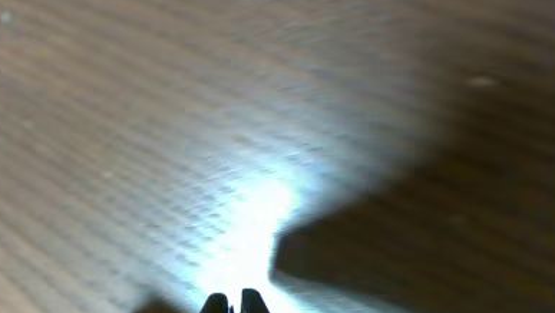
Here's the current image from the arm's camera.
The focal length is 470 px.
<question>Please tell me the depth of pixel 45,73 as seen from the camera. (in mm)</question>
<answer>120</answer>
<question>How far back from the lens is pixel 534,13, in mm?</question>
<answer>85</answer>
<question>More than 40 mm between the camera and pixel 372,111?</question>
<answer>yes</answer>
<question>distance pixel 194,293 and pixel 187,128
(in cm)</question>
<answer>4.2</answer>
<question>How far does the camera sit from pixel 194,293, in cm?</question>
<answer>11.6</answer>
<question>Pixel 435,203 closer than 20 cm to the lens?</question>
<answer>yes</answer>
